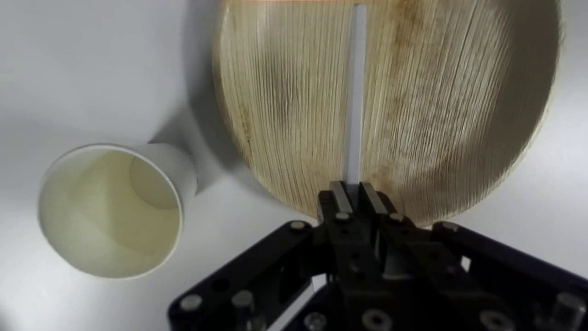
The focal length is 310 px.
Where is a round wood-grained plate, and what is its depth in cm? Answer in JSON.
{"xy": [291, 119], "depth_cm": 24.6}
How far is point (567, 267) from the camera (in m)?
0.297
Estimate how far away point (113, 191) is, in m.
0.225
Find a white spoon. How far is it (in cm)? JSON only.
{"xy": [357, 96], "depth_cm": 16.7}
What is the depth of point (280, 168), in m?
0.243
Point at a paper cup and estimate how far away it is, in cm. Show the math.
Position in the image: (113, 213)
Opposite edges: (37, 211), (182, 211)
Size in the image = 182 − 37 = 145 px
Actual size ≈ 9.9 cm
Depth = focal length × actual size / size in the image = 310 × 9.9 / 145 = 21.2 cm
